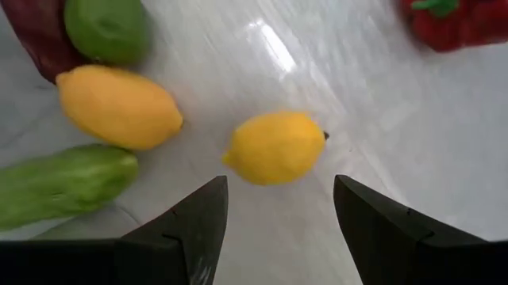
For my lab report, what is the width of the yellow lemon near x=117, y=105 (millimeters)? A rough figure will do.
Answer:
Approximately 45 millimetres.
